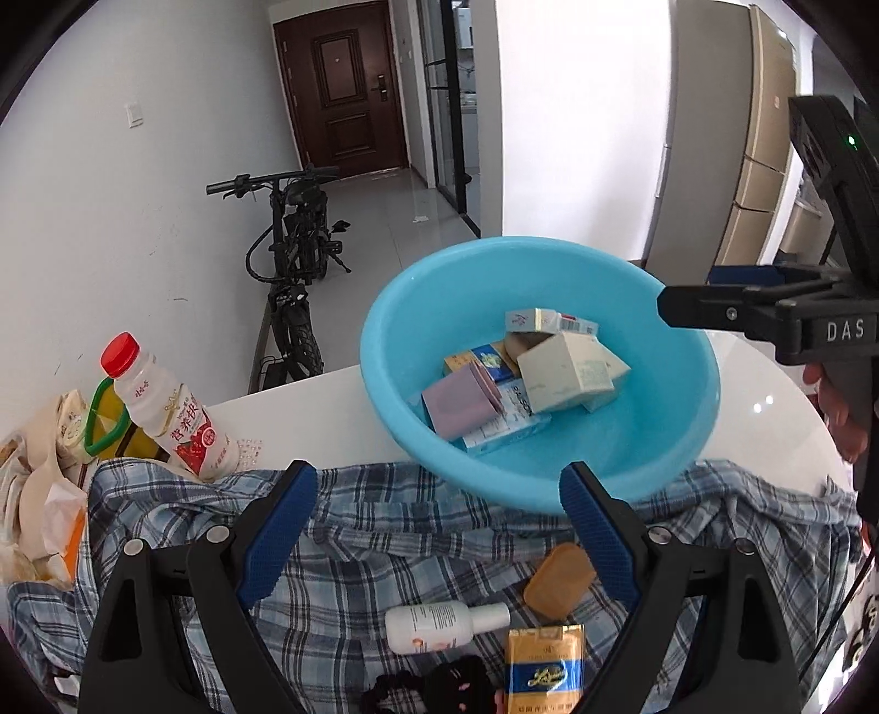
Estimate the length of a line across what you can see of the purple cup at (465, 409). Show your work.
True size ≈ 5.9 cm
Opposite edges: (445, 376), (478, 429)
Apparent size = √((478 - 445)² + (429 - 376)²) = 62 px
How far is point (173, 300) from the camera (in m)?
0.817
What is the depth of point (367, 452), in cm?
32.6
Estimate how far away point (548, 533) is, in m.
0.243
